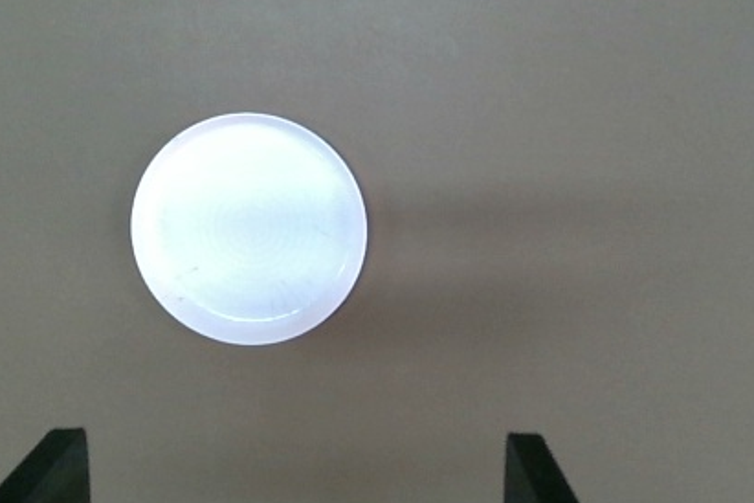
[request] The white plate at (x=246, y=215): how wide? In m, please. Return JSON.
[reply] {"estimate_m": 0.184}
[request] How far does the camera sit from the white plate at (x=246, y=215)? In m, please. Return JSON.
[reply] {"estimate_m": 0.572}
